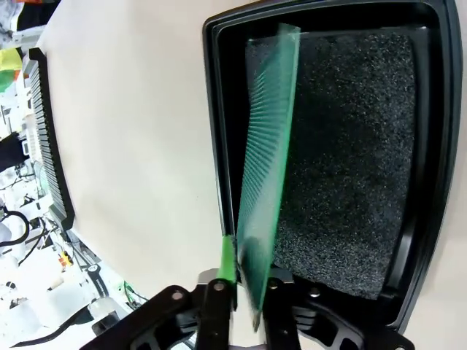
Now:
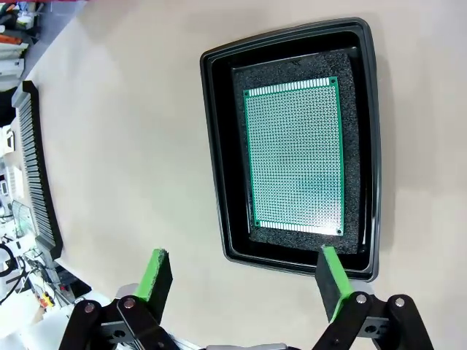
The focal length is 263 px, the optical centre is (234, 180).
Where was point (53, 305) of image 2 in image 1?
[72, 264]
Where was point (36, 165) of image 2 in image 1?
[45, 134]
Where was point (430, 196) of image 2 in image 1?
out of view
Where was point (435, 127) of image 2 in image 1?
out of view
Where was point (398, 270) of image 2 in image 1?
[423, 318]
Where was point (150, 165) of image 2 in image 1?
[151, 151]
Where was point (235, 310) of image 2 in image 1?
[238, 316]
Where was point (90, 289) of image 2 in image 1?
hidden
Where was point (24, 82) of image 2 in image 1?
[31, 50]
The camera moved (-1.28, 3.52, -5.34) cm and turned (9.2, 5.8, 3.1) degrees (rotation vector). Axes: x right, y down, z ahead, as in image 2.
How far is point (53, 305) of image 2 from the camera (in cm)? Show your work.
Match in image 1: (72, 264)
Lens distortion: too large to triangulate
Depth by eye ~ 153.4 cm
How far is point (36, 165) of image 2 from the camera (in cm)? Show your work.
Match in image 1: (45, 134)
Lens distortion: too large to triangulate
Depth by eye ~ 54.5 cm
